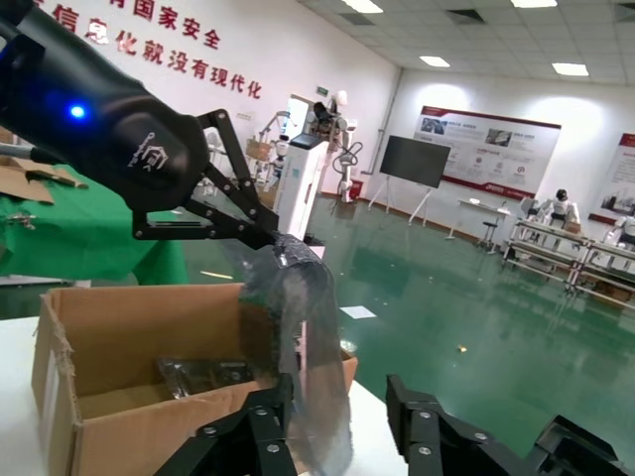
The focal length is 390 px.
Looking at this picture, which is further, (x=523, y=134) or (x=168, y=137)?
(x=523, y=134)

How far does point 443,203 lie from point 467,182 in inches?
20.87

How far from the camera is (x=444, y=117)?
6.818 metres

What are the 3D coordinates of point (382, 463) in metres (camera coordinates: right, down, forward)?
(0.089, 0.317, 0.548)

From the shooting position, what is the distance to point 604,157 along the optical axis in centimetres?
551.6

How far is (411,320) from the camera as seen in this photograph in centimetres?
301.7

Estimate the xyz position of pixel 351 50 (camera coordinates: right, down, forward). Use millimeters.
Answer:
(573, -3406, 6910)

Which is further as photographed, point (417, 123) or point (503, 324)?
point (417, 123)

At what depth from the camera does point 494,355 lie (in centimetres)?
277.5

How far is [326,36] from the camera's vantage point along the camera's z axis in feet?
21.549

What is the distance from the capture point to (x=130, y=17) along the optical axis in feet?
16.451

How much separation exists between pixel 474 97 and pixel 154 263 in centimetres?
674.1

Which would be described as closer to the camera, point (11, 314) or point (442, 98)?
point (11, 314)

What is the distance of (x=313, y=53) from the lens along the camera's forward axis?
652.3 cm

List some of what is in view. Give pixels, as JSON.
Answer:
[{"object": "bag", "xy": [309, 347]}]

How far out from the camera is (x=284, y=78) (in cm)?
637.6

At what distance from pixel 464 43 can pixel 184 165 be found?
21.896 feet

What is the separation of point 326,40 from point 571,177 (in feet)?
14.672
